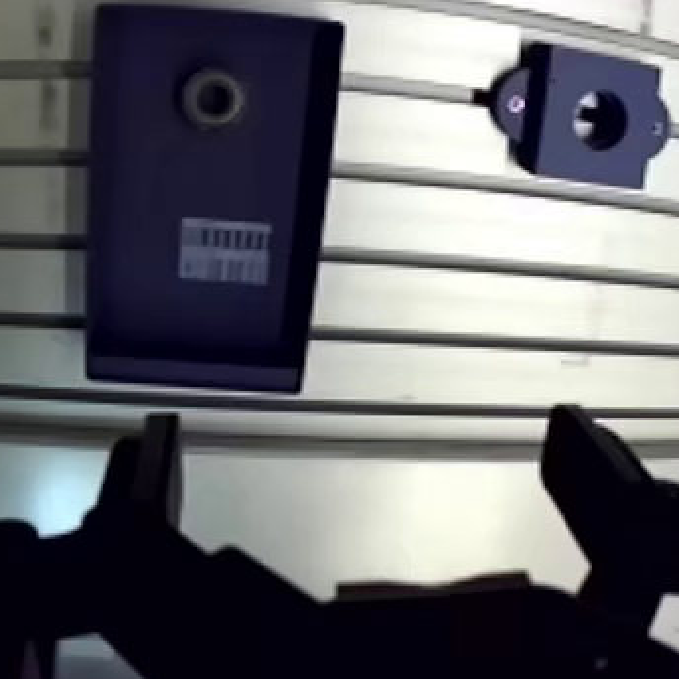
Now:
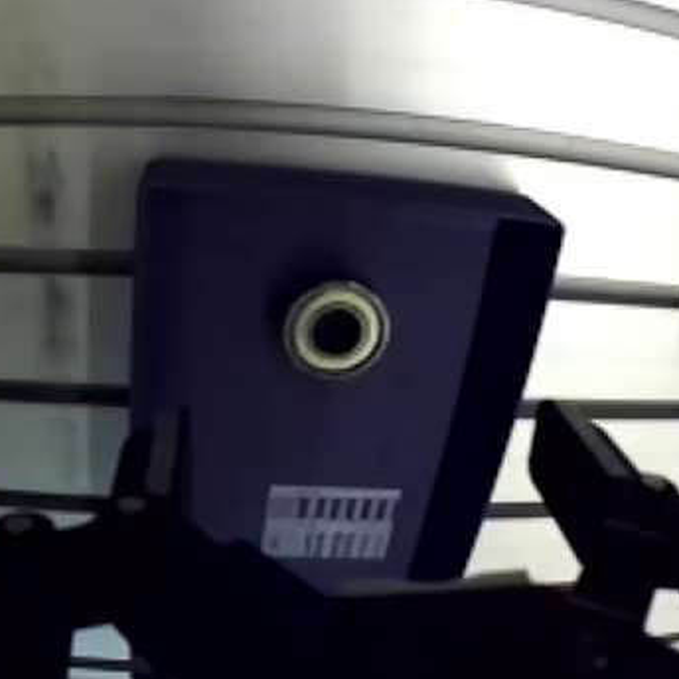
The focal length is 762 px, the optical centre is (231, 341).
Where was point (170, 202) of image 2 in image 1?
[116, 27]
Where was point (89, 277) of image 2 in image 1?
[70, 79]
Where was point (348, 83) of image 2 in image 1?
out of view
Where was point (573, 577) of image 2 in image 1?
[424, 326]
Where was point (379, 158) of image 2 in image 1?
[240, 2]
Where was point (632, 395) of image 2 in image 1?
[439, 167]
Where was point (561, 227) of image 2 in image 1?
[344, 26]
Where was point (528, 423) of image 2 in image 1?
[361, 183]
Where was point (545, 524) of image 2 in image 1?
[390, 271]
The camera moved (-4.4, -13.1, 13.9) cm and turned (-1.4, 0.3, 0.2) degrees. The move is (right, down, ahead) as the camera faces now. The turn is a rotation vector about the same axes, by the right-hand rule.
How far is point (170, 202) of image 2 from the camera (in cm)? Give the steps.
Match in image 1: (116, 27)
Lens distortion: too large to triangulate
Estimated depth ≈ 22.7 cm
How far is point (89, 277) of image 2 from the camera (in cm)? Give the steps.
Match in image 1: (70, 79)
Lens distortion: too large to triangulate
Estimated depth ≈ 24.6 cm
